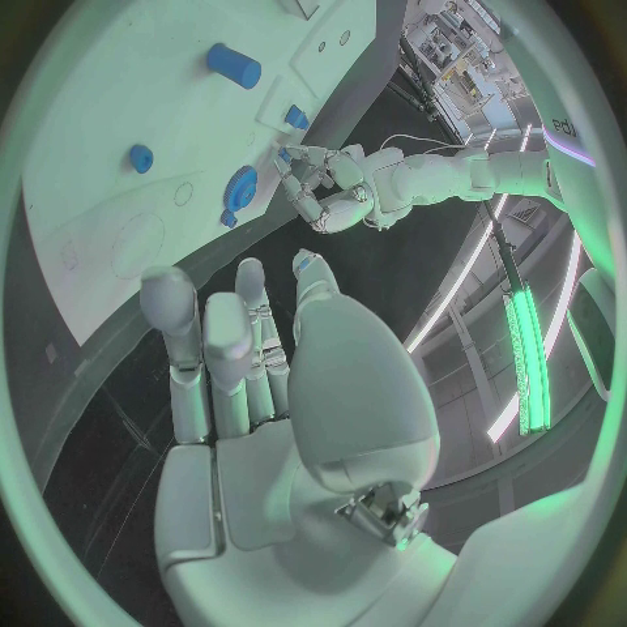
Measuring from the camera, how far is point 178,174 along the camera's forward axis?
0.120 m

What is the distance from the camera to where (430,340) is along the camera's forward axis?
2.930 m

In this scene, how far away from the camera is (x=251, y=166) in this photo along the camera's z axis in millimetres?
218

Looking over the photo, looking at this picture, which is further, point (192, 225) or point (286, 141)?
point (286, 141)

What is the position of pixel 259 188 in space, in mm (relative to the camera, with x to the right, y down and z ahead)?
(-89, -187, 295)

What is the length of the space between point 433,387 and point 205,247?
11.475 feet

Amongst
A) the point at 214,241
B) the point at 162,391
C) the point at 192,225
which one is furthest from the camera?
the point at 162,391

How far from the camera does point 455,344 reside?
8.088 ft

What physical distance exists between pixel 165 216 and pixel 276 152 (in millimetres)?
202

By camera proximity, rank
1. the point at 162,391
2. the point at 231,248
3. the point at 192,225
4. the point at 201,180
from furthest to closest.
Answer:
the point at 162,391 → the point at 231,248 → the point at 192,225 → the point at 201,180

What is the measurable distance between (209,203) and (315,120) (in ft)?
0.815

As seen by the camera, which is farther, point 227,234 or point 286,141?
point 227,234

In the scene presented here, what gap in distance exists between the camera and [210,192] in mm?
184

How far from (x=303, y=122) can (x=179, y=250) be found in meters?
0.232

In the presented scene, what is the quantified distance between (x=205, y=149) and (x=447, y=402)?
343.2 centimetres

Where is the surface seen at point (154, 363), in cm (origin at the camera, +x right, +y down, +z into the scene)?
(-65.8, 17.5, 58.9)

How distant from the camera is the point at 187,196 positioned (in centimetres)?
15.1

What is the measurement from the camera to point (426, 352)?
2.928 metres

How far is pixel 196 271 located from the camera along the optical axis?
283 mm

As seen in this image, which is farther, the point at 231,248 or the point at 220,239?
the point at 231,248

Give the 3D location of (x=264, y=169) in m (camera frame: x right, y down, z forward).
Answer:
(-0.072, -0.197, 0.260)

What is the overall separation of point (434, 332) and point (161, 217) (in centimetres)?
384.5

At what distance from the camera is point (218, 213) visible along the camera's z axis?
23.1 cm
